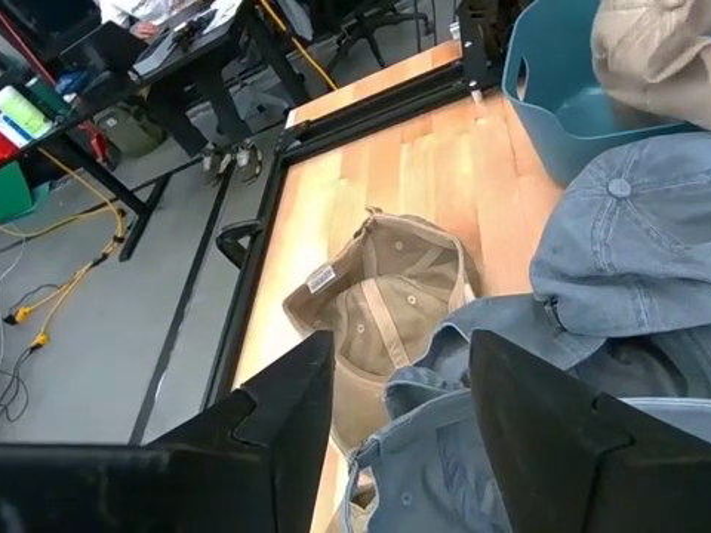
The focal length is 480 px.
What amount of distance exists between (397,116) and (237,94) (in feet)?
10.240

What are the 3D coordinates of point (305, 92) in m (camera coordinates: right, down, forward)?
(-0.247, -0.864, 2.387)

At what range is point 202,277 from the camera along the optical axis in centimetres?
243.3

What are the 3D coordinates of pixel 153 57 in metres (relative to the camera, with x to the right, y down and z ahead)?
(-0.878, -0.910, 2.078)

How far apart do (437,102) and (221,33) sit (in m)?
1.506

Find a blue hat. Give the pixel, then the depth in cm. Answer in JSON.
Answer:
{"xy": [680, 222], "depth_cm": 32.3}

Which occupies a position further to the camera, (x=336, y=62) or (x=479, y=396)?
(x=336, y=62)

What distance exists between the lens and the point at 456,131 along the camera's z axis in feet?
2.062

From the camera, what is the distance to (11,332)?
316.5 cm

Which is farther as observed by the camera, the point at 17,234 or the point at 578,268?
the point at 17,234

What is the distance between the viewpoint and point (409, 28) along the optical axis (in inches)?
115.20

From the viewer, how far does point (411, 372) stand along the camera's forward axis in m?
0.336

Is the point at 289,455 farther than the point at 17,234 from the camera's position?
No

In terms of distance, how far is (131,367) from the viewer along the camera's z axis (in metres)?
2.250

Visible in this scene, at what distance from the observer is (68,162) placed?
122.24 inches

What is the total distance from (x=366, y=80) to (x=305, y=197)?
0.904 feet

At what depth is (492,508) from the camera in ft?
0.959

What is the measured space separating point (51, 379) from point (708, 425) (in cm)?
298.3
